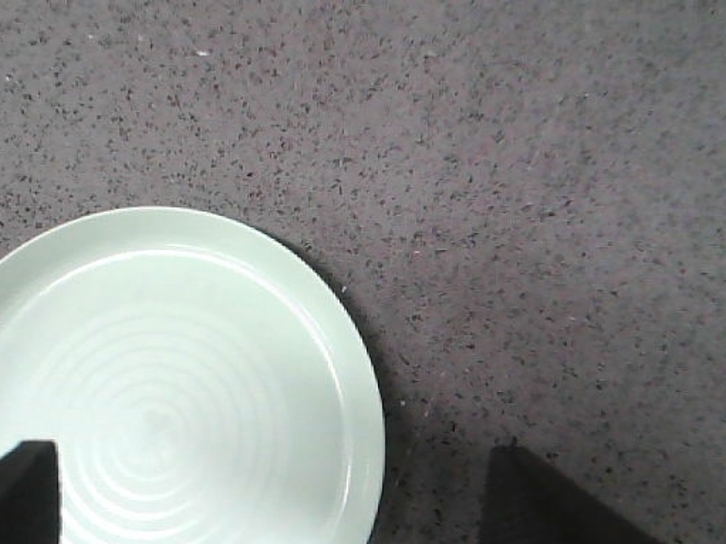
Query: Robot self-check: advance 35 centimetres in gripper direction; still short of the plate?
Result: no
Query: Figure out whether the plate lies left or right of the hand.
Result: left
